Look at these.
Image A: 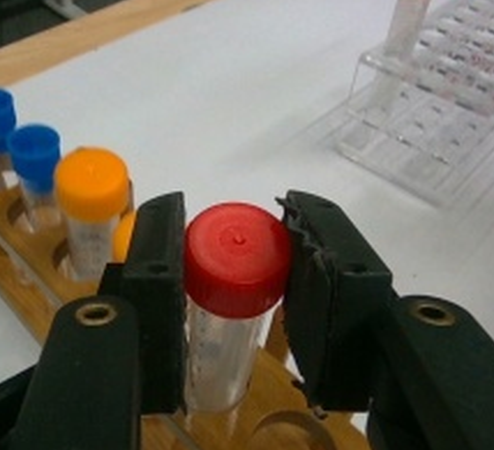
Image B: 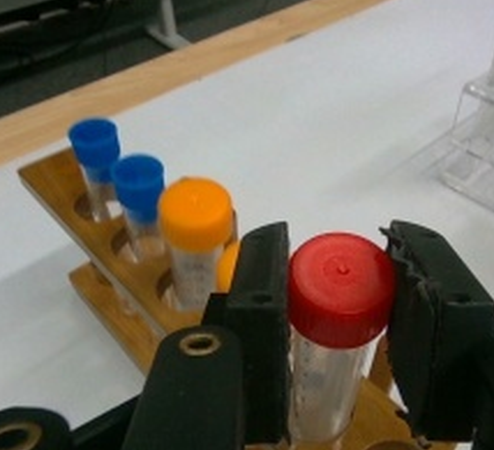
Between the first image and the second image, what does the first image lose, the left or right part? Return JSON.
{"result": "left"}
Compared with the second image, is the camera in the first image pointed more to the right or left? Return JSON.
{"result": "right"}
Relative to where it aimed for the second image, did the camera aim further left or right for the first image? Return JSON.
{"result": "right"}
